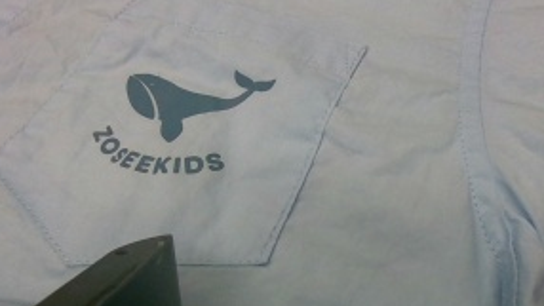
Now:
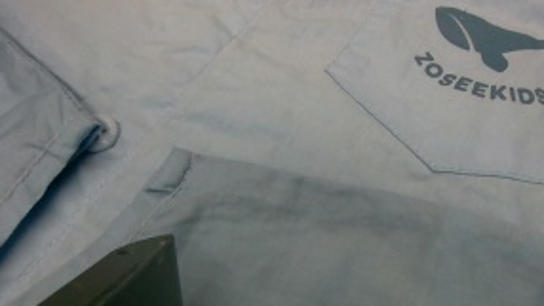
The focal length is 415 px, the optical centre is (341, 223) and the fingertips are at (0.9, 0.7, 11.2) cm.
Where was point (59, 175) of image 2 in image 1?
out of view
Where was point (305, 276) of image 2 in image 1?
out of view
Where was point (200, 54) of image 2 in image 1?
out of view
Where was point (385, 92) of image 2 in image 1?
[49, 177]
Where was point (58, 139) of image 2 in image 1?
out of view
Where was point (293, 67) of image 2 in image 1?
out of view
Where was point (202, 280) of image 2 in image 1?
out of view
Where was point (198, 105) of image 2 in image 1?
out of view
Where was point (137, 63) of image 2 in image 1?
out of view
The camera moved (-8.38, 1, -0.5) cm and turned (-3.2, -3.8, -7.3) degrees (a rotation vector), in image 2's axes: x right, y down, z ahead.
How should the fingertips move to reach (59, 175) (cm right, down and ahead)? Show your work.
In image 1: out of view, so can't triangulate
Depth by eye ≈ 11.2 cm
Right of the camera = (x - centre x) × depth / focal length = (59 - 341) × 11.2 / 415 = -7.6 cm
Down from the camera = (y - centre y) × depth / focal length = (175 - 223) × 11.2 / 415 = -1.3 cm
From the fingertips = (right, down, depth) - fingertips = (-7.6, -1.3, 11.2) - (0.9, 0.7, 11.2) = (-8.5, -2.0, 0.0) cm
Between the fingers? no
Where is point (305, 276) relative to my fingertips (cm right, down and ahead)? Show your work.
In image 1: out of view, so can't triangulate
Depth by eye ≈ 10.0 cm
Right of the camera = (x - centre x) × depth / focal length = (305 - 341) × 10.0 / 415 = -0.9 cm
Down from the camera = (y - centre y) × depth / focal length = (276 - 223) × 10.0 / 415 = 1.3 cm
From the fingertips = (right, down, depth) - fingertips = (-0.9, 1.3, 10.0) - (0.9, 0.7, 11.2) = (-1.8, 0.6, -1.2) cm
Between the fingers? yes
